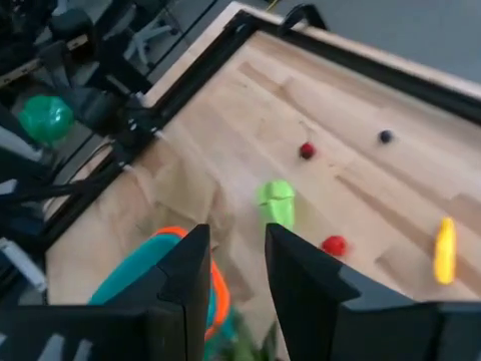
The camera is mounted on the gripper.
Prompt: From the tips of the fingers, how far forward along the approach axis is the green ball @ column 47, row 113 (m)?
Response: 0.228 metres.

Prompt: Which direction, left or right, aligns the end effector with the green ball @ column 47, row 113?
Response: Left.

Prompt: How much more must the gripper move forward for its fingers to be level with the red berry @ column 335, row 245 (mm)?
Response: 223 millimetres.

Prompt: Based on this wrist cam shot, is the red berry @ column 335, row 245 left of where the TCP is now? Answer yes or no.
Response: No.

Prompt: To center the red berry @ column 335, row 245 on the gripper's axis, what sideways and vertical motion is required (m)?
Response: Right: 0.130 metres / down: 0.141 metres.

